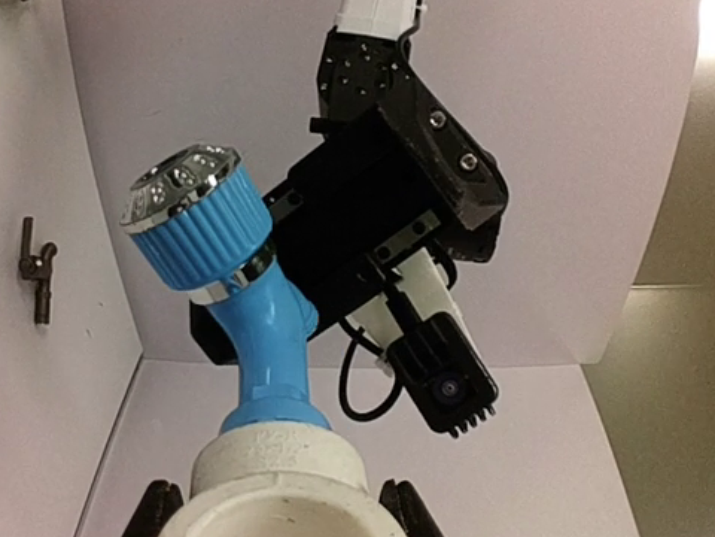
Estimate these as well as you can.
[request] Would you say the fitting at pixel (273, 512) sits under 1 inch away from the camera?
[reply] no
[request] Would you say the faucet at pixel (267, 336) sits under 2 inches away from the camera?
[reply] no
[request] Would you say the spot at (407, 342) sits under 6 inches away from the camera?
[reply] no
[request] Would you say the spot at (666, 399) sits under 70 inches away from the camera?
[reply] yes
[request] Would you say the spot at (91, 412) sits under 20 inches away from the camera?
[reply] no
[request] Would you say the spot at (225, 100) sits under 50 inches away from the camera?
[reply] yes
